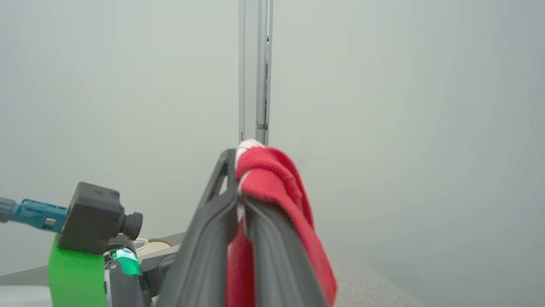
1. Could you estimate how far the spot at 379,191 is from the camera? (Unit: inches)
about 31.9 inches
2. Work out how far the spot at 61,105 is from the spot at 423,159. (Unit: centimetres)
about 94.6 centimetres
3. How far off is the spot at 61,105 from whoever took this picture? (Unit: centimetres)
about 74.5 centimetres
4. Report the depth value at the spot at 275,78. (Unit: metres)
about 1.081 metres
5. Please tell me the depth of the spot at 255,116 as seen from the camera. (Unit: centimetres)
about 112.9 centimetres
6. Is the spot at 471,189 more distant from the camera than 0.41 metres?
yes
